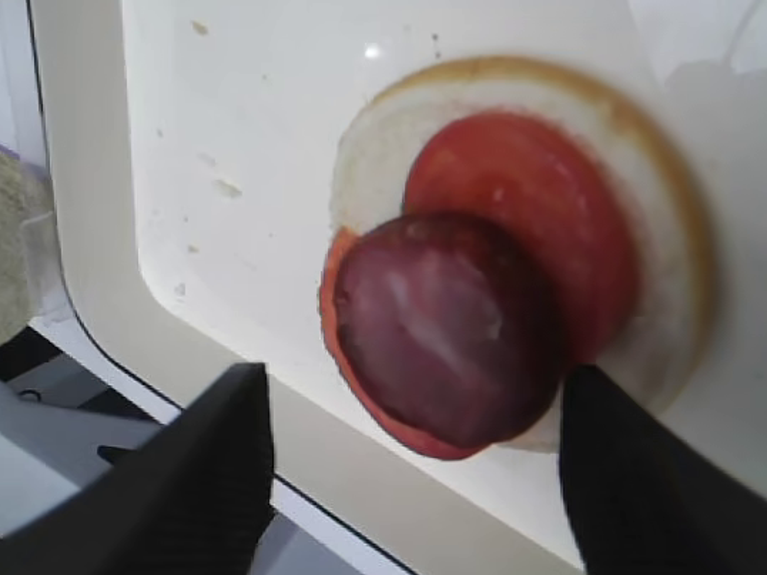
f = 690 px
**For a grab at the centre of this view, which way should the robot correct to get the tomato slice at pixel (501, 166), right or left?**
right

**To reach the tomato slice at pixel (501, 166) from the image centre, should the gripper move towards or away from the image's right edge?**
towards

